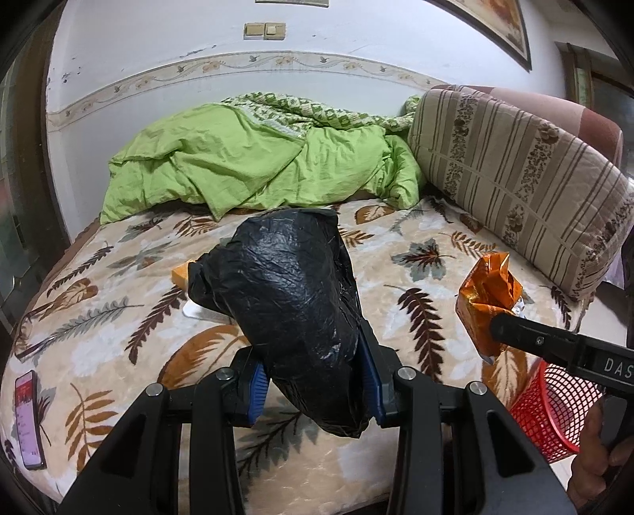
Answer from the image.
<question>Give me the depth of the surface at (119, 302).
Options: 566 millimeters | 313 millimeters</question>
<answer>313 millimeters</answer>
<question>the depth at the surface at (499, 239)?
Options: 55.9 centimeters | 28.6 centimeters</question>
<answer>55.9 centimeters</answer>
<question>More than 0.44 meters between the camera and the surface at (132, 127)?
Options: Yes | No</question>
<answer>Yes</answer>
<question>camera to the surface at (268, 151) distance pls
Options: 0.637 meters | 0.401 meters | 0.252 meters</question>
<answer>0.637 meters</answer>
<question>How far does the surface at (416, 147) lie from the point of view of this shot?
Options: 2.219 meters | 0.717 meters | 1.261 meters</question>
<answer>0.717 meters</answer>
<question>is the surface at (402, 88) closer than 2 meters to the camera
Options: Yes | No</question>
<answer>Yes</answer>
